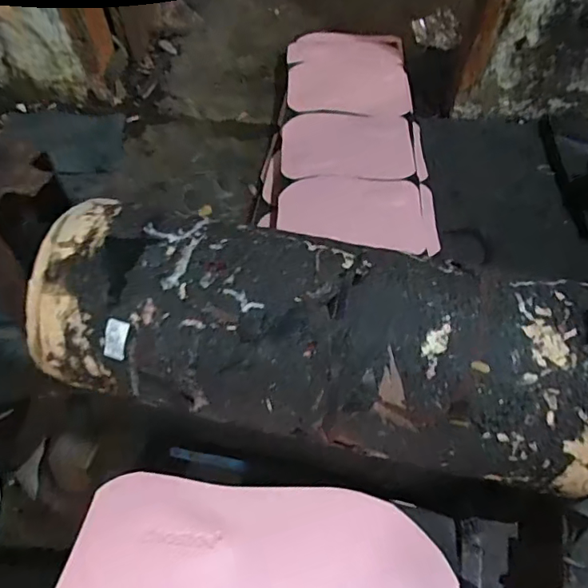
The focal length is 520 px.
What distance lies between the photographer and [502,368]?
0.272 metres

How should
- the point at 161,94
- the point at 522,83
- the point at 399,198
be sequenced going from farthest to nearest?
the point at 161,94 → the point at 522,83 → the point at 399,198

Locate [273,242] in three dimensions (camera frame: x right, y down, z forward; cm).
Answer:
(-1.2, -3.1, 31.3)

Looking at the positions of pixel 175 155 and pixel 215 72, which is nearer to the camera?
pixel 175 155

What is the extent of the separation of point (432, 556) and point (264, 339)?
0.208 meters

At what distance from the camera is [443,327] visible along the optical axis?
0.280m

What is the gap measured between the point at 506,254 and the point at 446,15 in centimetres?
62.4

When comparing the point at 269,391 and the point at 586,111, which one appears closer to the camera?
the point at 269,391

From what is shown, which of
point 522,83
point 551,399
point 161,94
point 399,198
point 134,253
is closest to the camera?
point 551,399

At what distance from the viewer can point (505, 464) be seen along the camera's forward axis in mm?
287

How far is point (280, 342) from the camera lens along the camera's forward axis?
0.936ft

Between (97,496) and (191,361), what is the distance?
143 mm

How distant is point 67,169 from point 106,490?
0.849 meters

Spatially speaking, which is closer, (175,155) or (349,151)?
(349,151)

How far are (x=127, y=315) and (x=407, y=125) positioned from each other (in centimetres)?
87.1

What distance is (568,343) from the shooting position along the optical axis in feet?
0.902

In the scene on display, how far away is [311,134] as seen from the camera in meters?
0.983

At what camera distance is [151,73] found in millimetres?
1186

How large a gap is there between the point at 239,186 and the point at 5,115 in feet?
1.758

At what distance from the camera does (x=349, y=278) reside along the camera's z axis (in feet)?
0.968

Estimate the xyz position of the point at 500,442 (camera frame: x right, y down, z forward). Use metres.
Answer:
(0.111, 0.080, 0.278)

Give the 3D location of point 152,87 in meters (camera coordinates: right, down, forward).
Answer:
(-0.321, -0.467, 1.171)

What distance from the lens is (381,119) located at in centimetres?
102.5
